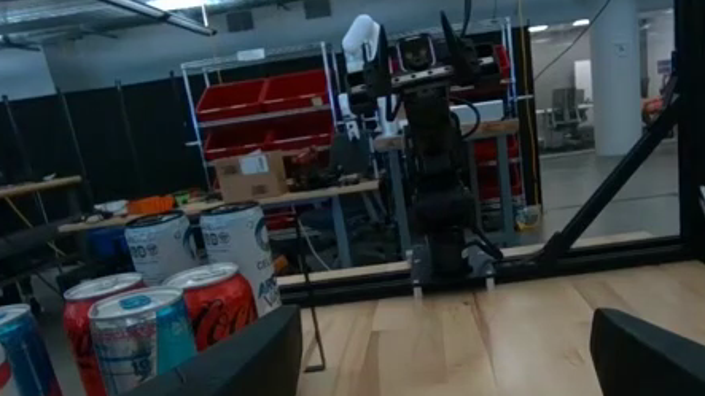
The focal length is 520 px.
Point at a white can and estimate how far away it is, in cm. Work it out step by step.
Pixel: (158, 234)
Edges: (132, 256), (190, 238)
Apparent size = sqrt((190 - 132)**2 + (256 - 238)**2) = 61 px
True size ~ 5.3 cm
Distance = focal length * true size / apparent size = 520 * 5.3 / 61 = 45.2 cm
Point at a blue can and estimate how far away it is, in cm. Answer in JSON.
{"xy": [13, 322], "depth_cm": 29.8}
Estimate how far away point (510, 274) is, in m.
0.771
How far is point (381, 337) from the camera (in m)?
0.636
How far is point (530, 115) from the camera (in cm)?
396.9
